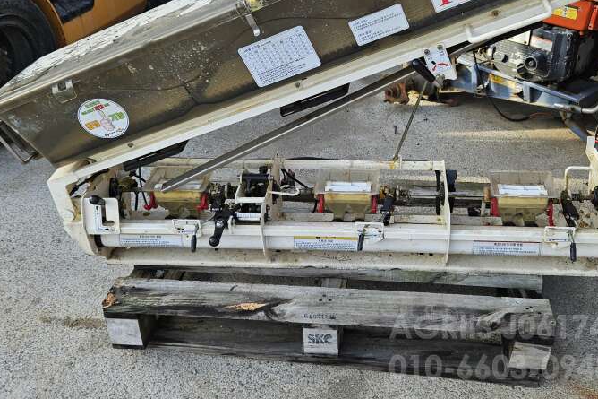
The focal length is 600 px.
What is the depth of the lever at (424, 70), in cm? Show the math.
Endpoints: (415, 59), (431, 83)
Real size ~ 8.2 cm
Apparent size = sqrt((431 - 415)**2 + (83 - 59)**2) = 29 px
Distance = focal length * real size / apparent size = 600 * 8.2 / 29 = 169.7 cm
